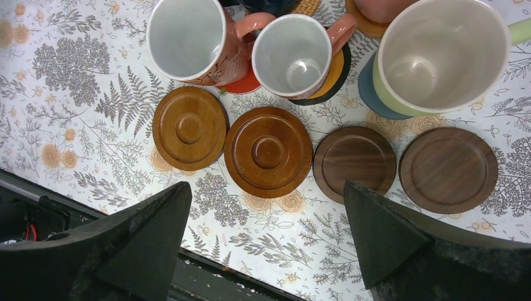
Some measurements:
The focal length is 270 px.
Which half of the picture (right or left) would you mask so that the pale green mug near (441,61) disappears?
A. left B. right
B. right
If the camera photo were rotated 360 degrees, which side of the pale green mug near (441,61) would the pink mug near (200,52) appear on: left or right?
A. right B. left
B. left
If only the gripper can be moved, which way, left or right, should it go in the camera image to line up with the pink mug near (200,52)?
A. right B. left
B. left
